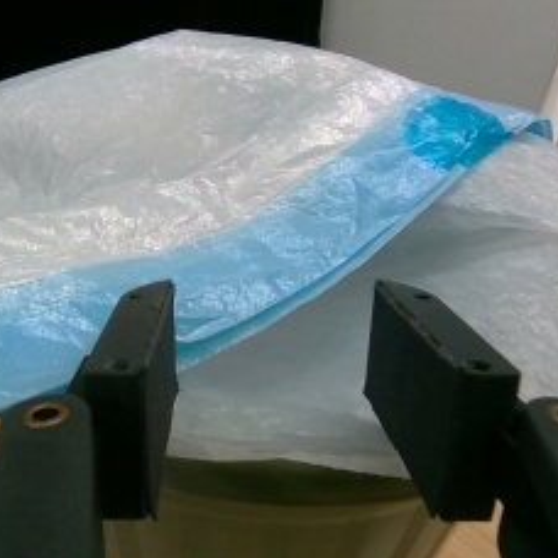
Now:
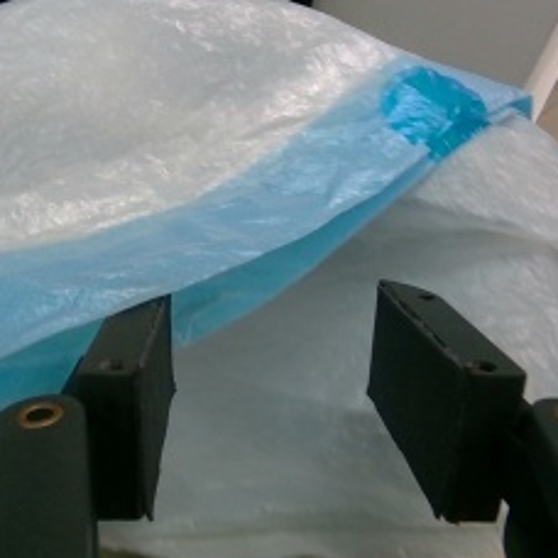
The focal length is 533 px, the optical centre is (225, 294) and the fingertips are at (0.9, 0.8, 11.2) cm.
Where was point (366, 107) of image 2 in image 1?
[391, 135]
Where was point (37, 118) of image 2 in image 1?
[102, 153]
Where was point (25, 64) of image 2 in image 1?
[91, 109]
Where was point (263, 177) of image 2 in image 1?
[301, 198]
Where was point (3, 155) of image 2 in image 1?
[72, 184]
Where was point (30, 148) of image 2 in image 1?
[96, 177]
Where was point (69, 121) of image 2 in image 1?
[130, 154]
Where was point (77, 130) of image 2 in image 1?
[137, 162]
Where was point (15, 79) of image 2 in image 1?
[83, 121]
